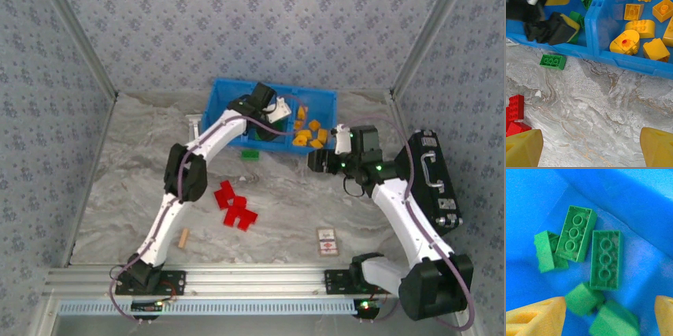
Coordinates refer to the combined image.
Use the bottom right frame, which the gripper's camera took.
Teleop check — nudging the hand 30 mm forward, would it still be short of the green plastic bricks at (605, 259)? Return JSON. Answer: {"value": true}
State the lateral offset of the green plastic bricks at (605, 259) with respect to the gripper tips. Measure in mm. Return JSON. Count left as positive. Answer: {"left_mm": 4}
